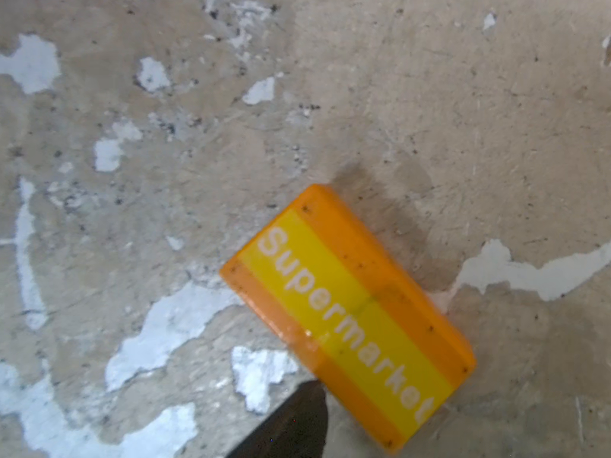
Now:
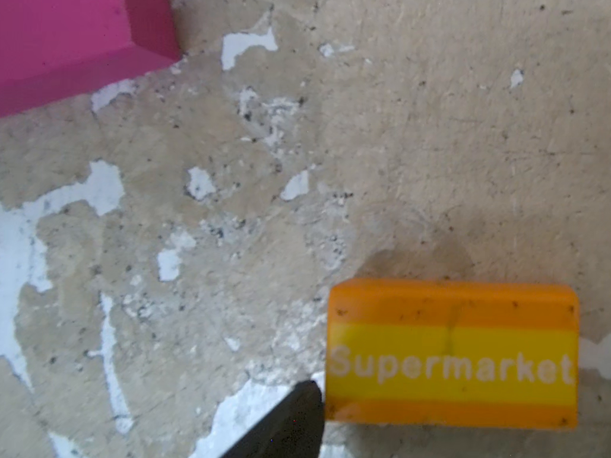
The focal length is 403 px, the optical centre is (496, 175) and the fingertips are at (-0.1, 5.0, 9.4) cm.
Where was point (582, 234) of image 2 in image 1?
[535, 170]
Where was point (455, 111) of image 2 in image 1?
[428, 42]
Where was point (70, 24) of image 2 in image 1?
out of view
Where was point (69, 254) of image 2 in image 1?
out of view
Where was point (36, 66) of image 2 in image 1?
out of view
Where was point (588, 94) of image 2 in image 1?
[551, 46]
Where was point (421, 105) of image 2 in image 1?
[397, 32]
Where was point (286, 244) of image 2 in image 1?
[244, 148]
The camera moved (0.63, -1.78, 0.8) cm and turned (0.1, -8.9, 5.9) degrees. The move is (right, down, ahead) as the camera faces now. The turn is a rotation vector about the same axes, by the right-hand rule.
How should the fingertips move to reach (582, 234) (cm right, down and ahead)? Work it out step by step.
Same point in image 1: (535, 170)
Lens distortion: small
Corrected for the turn = (535, 170) rotated by (-0.1, 8.9, -5.9) degrees = (599, 163)
Shift in y = 163 - 234 = -71 px
Pixels from centre = 163 - 175 = -12 px
Depth = (focal length * move down - pixels from centre * move ahead) / shift = (403 * (-1.78) - (-12) * 0.8) / (-71) = (-717.34 - (-9.6)) / (-71) = -707.74 / (-71) = 10.0 cm
Right of the camera ≈ 2.1 cm
Down from the camera ≈ 1.3 cm
From the fingertips = (right, down, depth) - fingertips = (2.1, 1.3, 10.0) - (-0.1, 5.0, 9.4) = (2.2, -3.7, 0.6) cm
Would the fingertips close on that exact spot? no
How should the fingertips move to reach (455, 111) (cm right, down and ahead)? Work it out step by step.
Same point in image 1: (428, 42)
Lens distortion: small
Corrected for the turn = (428, 42) rotated by (-0.1, 8.9, -5.9) degrees = (478, 49)
Shift in y = 49 - 111 = -62 px
Pixels from centre = 49 - 175 = -126 px
Depth = (focal length * move down - pixels from centre * move ahead) / shift = (403 * (-1.78) - (-126) * 0.8) / (-62) = (-717.34 - (-100.8)) / (-62) = -616.54 / (-62) = 9.9 cm
Right of the camera = (x - centre x) * depth / focal length = (455 - 496) * 9.9 / 403 = -1.0 cm
Down from the camera = (y - centre y) * depth / focal length = (111 - 175) * 9.9 / 403 = -1.6 cm
From the fingertips = (right, down, depth) - fingertips = (-1.0, -1.6, 9.9) - (-0.1, 5.0, 9.4) = (-0.9, -6.6, 0.5) cm
Would the fingertips close on that exact spot? no
